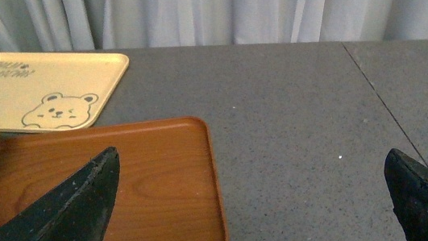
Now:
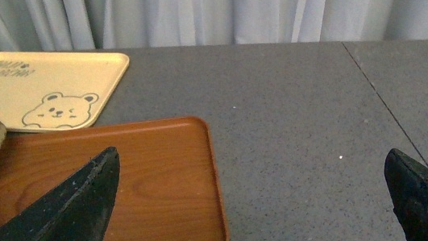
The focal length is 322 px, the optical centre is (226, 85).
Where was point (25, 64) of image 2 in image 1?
[25, 65]
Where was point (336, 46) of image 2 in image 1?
[336, 46]
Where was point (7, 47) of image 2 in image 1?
[7, 47]
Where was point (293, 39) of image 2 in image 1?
[293, 39]
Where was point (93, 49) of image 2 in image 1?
[93, 50]
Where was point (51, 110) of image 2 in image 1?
[51, 110]
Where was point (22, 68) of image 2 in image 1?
[22, 68]
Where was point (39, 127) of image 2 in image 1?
[39, 128]
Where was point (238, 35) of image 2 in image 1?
[237, 35]
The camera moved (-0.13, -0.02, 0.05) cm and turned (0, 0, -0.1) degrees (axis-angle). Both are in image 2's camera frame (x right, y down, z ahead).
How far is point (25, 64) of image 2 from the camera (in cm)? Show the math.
Same point in image 1: (25, 65)
Lens distortion: small
With the camera's turn undone = (25, 65) rotated by (0, 0, 0.1) degrees = (25, 65)
Parallax in y = 65 - 64 = 1 px, too small to triangulate
Estimated depth ≈ 63.2 cm
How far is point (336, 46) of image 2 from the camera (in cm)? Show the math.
Same point in image 1: (336, 46)
Lens distortion: small
With the camera's turn undone = (336, 46) rotated by (0, 0, 0.1) degrees = (336, 46)
Parallax in x = 336 - 336 = 0 px, too small to triangulate
Estimated depth ≈ 68.2 cm
